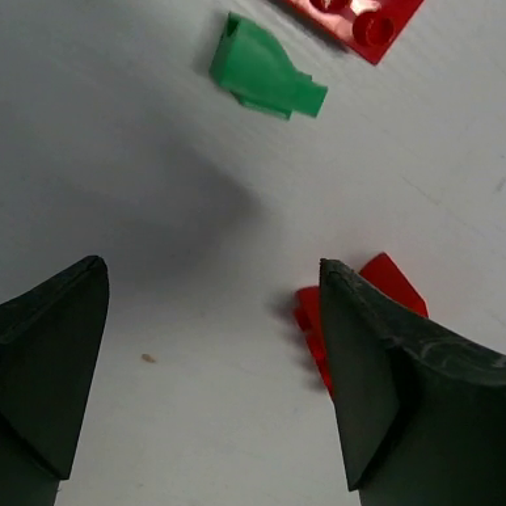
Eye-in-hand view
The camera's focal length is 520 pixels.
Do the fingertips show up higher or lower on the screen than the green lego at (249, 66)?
Lower.
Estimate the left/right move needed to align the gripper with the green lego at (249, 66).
1.0 cm to the right.
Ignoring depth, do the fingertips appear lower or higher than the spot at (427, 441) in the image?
Higher.
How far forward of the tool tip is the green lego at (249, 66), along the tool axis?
4.0 cm.
